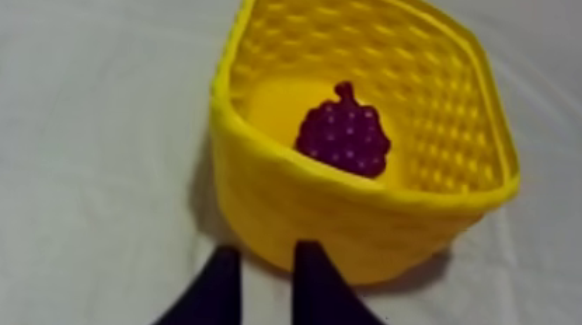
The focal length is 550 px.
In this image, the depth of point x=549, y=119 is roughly 52.3 cm.
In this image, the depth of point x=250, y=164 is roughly 25.8 cm.
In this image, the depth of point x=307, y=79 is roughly 43.9 cm.
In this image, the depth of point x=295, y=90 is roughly 43.4 cm.
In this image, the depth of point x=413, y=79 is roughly 41.9 cm.
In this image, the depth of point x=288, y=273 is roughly 32.7 cm.
